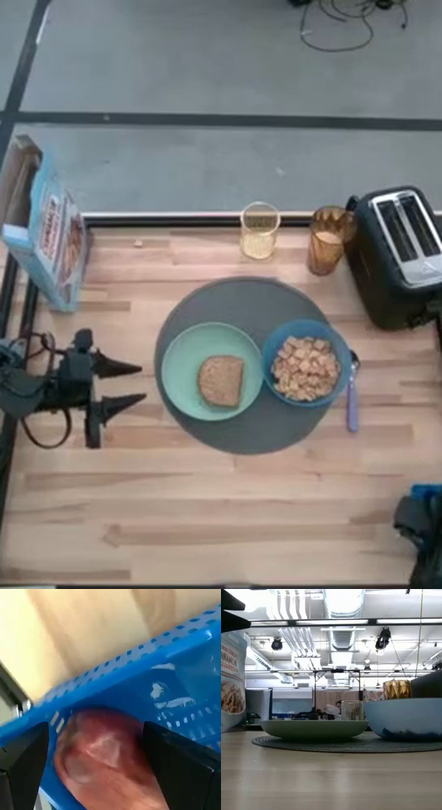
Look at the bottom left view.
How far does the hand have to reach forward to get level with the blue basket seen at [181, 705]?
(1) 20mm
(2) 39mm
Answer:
(2) 39mm
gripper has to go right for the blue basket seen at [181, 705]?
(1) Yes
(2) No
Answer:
(1) Yes
